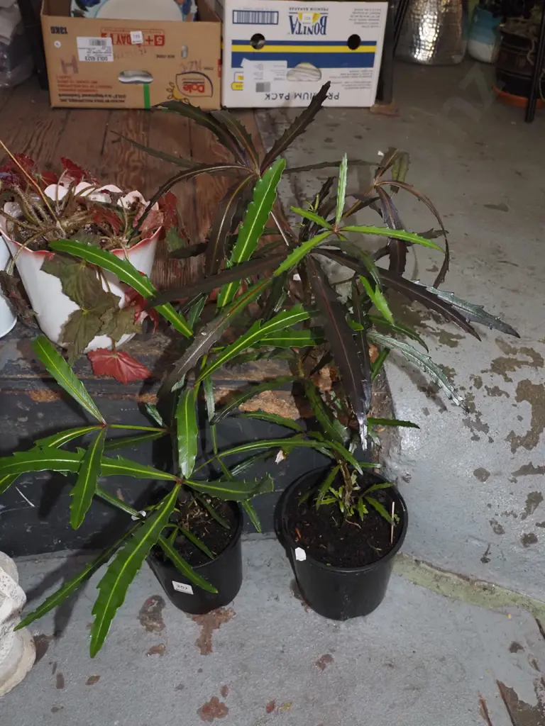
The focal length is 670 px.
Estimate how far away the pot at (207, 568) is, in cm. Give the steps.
Endpoints: (217, 501), (217, 608)
Actual span ~ 15.2 cm
Apparent span = 608 - 501 = 107 px
Depth = focal length * actual span / apparent span = 670 * 15.2 / 107 = 95.2 cm
